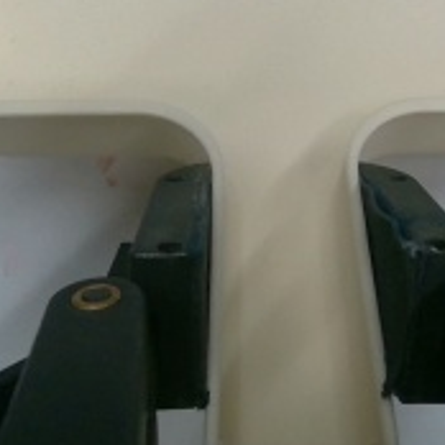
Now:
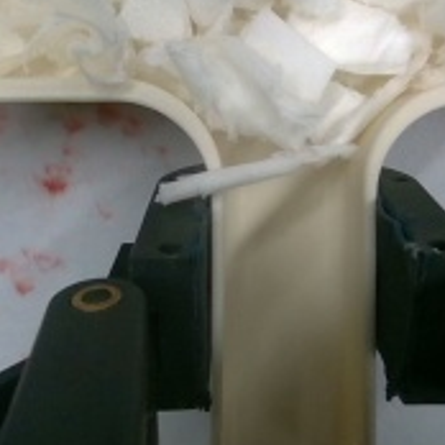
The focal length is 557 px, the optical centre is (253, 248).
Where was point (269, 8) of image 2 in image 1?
out of view
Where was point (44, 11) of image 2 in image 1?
out of view
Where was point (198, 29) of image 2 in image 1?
out of view
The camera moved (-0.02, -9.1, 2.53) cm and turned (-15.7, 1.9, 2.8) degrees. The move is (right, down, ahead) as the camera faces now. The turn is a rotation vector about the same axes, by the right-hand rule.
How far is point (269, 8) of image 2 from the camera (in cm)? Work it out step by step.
Match in image 1: out of view, so can't triangulate
Estimated depth ≈ 8.5 cm
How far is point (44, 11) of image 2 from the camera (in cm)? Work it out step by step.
Match in image 1: out of view, so can't triangulate
Estimated depth ≈ 8.3 cm
